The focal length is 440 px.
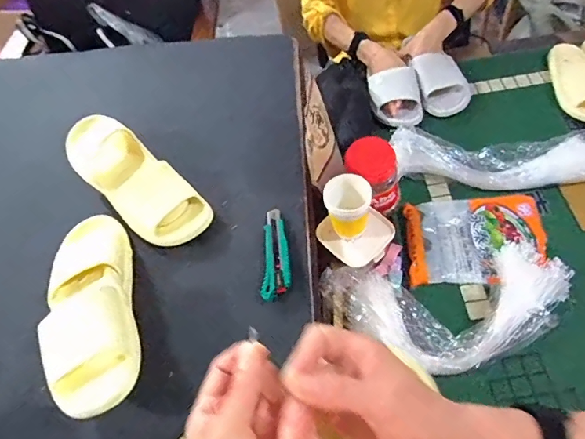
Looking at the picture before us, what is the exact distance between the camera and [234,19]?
7.748ft

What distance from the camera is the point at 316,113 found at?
72.0 cm

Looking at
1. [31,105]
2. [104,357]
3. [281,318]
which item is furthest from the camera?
[31,105]

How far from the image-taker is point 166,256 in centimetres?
72.0

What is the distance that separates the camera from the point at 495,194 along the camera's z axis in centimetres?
79.8

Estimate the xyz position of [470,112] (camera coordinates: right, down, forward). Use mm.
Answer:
(402, -241, 942)

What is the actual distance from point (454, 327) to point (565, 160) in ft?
1.303

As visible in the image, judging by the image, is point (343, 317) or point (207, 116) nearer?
point (343, 317)

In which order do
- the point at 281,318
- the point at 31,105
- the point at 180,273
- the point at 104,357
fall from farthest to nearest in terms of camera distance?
1. the point at 31,105
2. the point at 180,273
3. the point at 281,318
4. the point at 104,357

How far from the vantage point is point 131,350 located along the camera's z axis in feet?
1.876

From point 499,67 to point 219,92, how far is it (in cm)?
71.0

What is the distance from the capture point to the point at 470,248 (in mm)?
738

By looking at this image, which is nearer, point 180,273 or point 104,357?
point 104,357

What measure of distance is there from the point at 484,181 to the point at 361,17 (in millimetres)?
547

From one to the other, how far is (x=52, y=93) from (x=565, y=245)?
3.893 ft

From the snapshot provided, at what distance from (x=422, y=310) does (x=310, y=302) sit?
188 millimetres

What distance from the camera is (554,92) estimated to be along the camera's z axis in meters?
0.889

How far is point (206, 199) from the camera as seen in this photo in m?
0.765

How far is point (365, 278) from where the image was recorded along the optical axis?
696mm

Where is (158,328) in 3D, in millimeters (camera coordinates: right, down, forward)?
(-184, 153, 657)

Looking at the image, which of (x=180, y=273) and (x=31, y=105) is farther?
(x=31, y=105)

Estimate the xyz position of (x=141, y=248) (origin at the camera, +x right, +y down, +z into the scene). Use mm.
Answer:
(-232, 45, 732)

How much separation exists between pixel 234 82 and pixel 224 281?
43.9 centimetres
